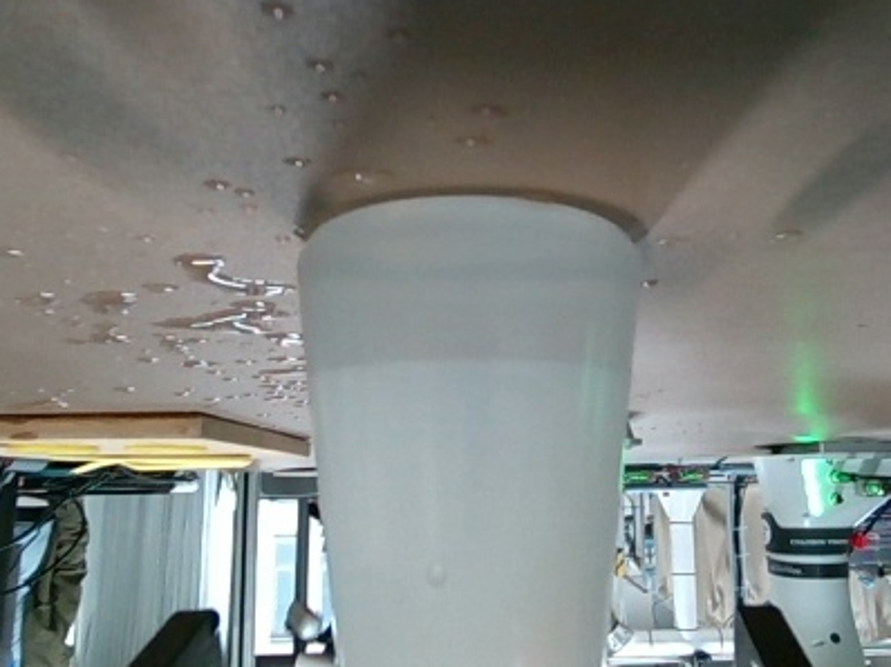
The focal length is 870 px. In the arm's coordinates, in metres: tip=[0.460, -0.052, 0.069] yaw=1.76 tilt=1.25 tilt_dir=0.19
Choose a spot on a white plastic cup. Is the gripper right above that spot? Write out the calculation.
White plastic cup: pixel (471, 502)
Where the gripper would land: (483, 235)
Error right in the image ≈ 0.000 m
Error up in the image ≈ 0.020 m, after correcting for the viewing angle (in raw pixels, the point is below the landing spot)
Image right, in the arm's axes = (cos(yaw), sin(yaw)) = (cos(1.76), sin(1.76)) = (-0.188, 0.982)
Image up, in the arm's axes = (-sin(yaw), cos(yaw)) = (-0.982, -0.188)
Move = error right × image right + error up × image up = 0.000 × (-0.188, 0.982) + 0.020 × (-0.982, -0.188) = (-0.020, -0.004) m
Goal = tip + move = (0.460, -0.052) + (-0.020, -0.004) = (0.440, -0.056) m
Length of the move = √((-0.020)² + (-0.004)²) = 0.02040 m
Lined up (within 0.02 m)? 0.02040 ≥ 0.02, so no
